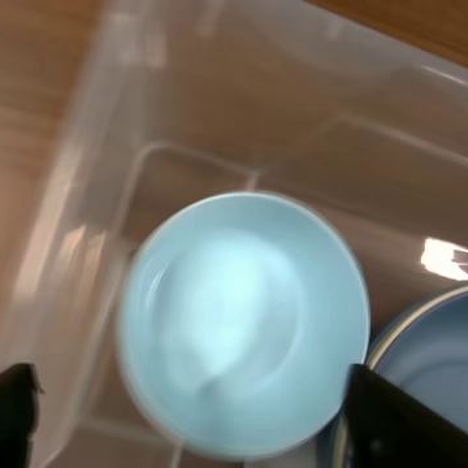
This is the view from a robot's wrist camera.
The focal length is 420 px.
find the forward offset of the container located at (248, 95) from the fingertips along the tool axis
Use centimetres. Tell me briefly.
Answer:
13 cm or so.
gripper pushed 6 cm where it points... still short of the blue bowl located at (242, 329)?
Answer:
yes
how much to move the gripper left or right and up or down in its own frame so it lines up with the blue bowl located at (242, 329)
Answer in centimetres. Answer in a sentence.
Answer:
Move 3 cm right and 8 cm down.
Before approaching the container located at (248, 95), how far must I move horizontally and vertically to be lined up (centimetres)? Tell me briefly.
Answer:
3 cm right and 4 cm up, roughly.
